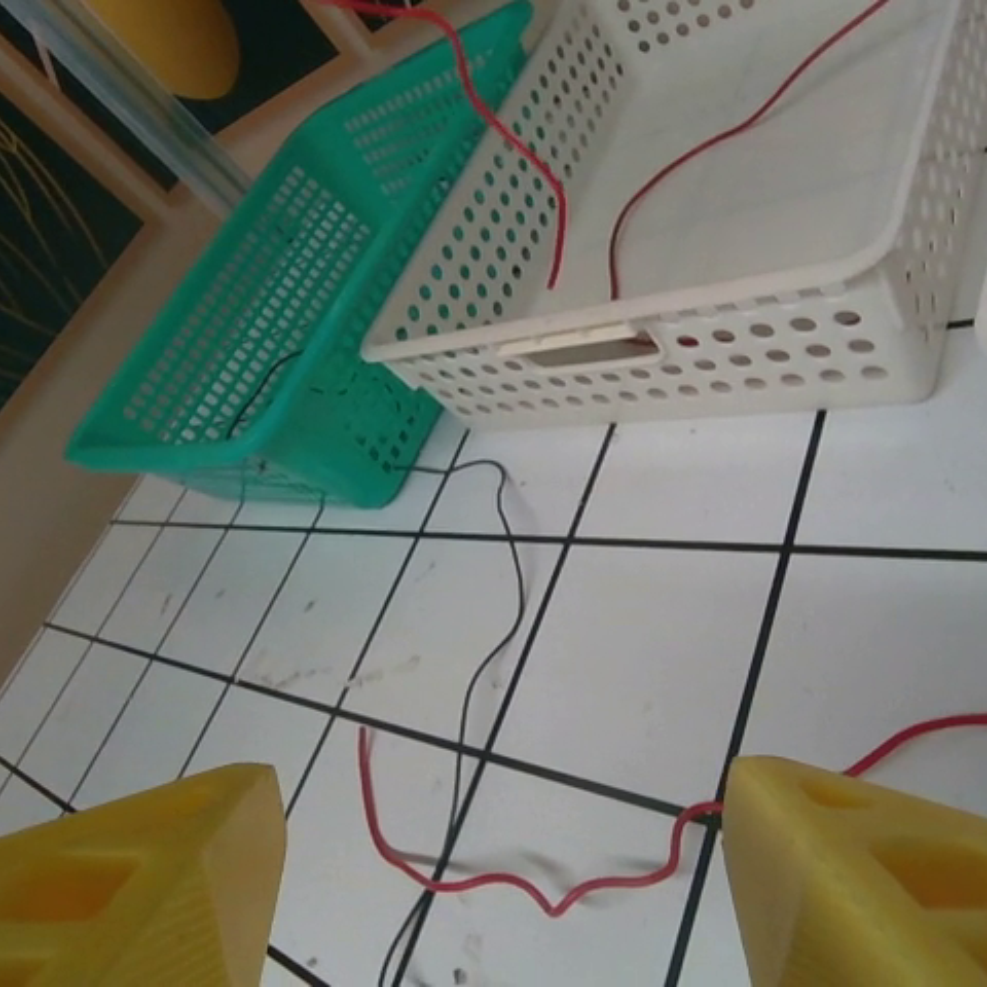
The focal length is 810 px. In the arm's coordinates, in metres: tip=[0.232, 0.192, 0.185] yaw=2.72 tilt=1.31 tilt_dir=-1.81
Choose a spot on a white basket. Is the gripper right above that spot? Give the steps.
White basket: at (724, 309)
Spot straight below the gripper: below the image
Error right in the image ≈ 0.031 m
Error up in the image ≈ 0.200 m
Image right, in the arm's axes = (cos(yaw), sin(yaw)) = (cos(2.72), sin(2.72)) = (-0.912, 0.409)
Image up, in the arm's axes = (-sin(yaw), cos(yaw)) = (-0.409, -0.912)
Move = error right × image right + error up × image up = 0.031 × (-0.912, 0.409) + 0.200 × (-0.409, -0.912) = (-0.110, -0.170) m
Target = tip + move = (0.232, 0.192) + (-0.110, -0.170) = (0.122, 0.022) m
Length of the move = √((-0.110)² + (-0.170)²) = 0.202 m
Lined up (within 0.02 m)? 0.202 ≥ 0.02, so no
